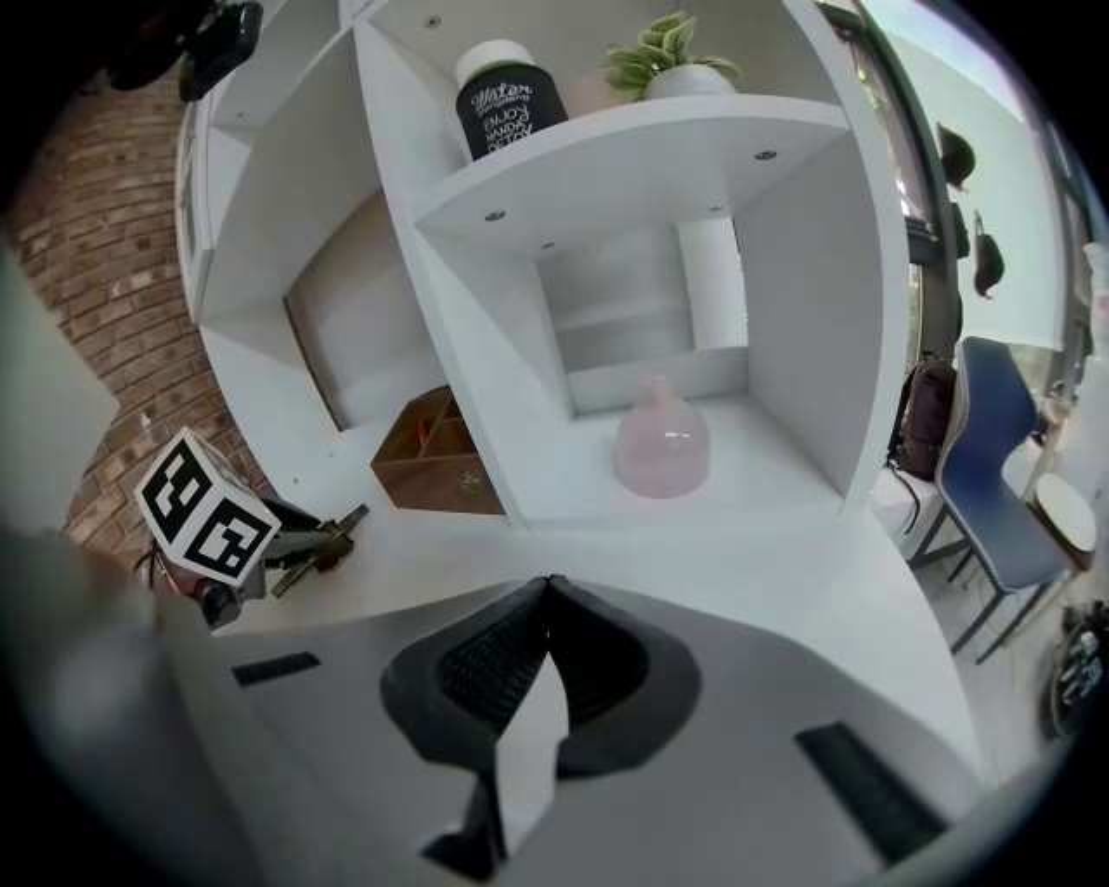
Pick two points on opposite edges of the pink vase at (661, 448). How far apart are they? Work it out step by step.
Actual size: about 7.7 cm
Edge pixels: (627, 413), (697, 486)
Size in pixels = sqrt((697 - 627)^2 + (486 - 413)^2) = 101 px
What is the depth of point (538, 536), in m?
0.205
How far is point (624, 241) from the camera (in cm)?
32.9
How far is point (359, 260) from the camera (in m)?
0.436
